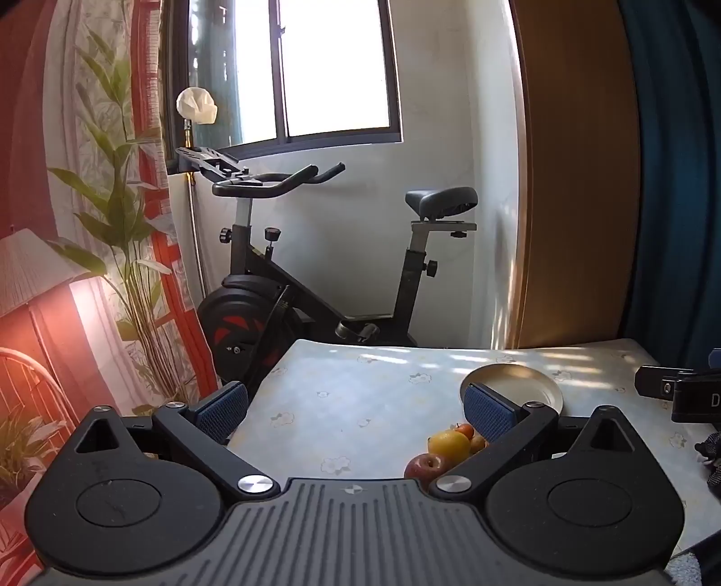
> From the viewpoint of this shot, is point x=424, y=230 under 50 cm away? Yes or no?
no
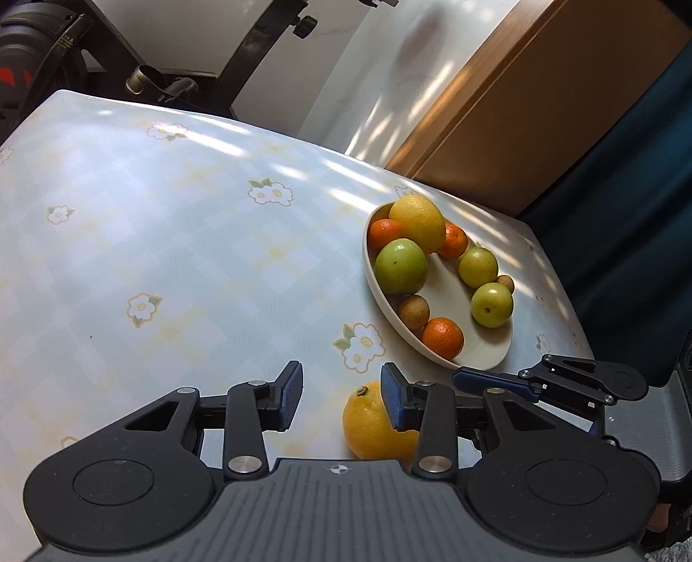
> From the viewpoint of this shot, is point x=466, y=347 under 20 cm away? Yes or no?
no
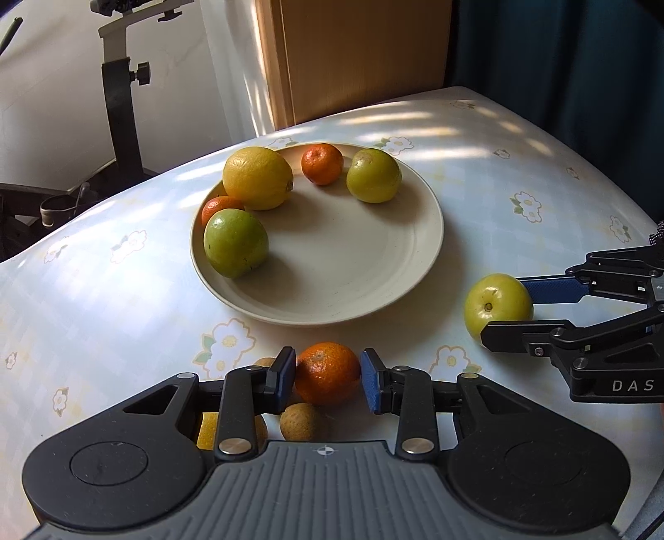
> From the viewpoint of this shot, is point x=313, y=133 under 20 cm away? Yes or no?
no
